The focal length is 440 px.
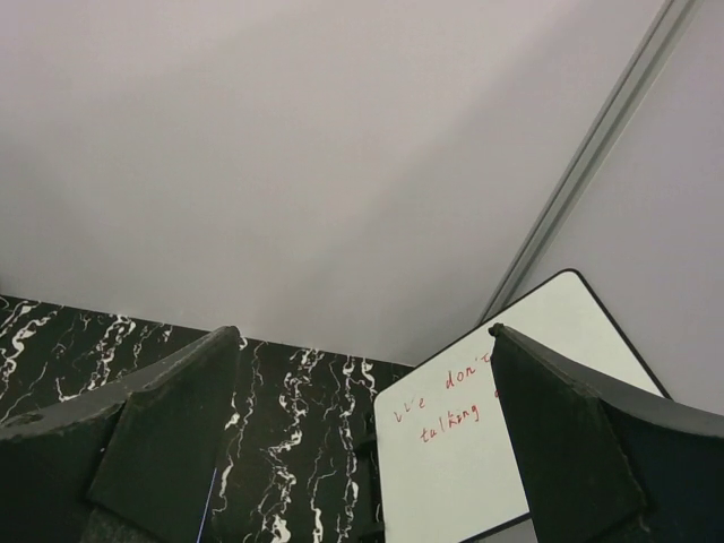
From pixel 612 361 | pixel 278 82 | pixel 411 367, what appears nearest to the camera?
pixel 612 361

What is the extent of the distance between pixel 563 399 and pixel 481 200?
2.097 feet

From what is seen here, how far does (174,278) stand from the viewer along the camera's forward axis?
2.558 feet

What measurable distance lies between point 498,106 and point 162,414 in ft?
2.034

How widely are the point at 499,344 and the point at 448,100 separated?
535 mm

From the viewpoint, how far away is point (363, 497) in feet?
2.263

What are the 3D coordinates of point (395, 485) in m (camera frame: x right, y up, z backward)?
(0.044, -0.316, -0.666)

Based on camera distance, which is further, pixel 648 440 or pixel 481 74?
pixel 481 74

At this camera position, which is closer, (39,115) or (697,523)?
(697,523)

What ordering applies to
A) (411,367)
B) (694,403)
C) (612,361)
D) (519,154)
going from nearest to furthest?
(694,403)
(612,361)
(519,154)
(411,367)

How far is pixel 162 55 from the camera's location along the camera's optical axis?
554mm

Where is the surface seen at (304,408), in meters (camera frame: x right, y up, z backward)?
(-0.109, -0.235, -0.785)

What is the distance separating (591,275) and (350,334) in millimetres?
452

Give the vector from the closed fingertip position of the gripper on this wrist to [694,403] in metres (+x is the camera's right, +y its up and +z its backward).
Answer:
(0.329, -0.108, -0.289)

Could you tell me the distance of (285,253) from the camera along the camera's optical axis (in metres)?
0.754

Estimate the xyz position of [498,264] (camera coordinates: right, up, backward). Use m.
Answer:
(0.232, 0.022, -0.782)

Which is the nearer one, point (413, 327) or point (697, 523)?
point (697, 523)

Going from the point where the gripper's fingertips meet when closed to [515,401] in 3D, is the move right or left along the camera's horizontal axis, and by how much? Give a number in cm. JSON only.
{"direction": "right", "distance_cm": 4.4}

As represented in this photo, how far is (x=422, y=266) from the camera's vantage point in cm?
78.0

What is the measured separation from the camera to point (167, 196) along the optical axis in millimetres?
677

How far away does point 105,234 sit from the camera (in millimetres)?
718

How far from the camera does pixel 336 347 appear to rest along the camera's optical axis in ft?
2.971

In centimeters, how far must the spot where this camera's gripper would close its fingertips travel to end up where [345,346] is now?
76.9

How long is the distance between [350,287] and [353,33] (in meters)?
0.414

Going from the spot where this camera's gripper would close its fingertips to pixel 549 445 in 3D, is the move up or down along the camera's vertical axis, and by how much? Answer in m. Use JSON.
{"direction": "down", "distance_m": 0.019}

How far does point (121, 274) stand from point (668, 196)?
83.1 centimetres

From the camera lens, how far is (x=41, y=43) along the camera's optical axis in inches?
21.27
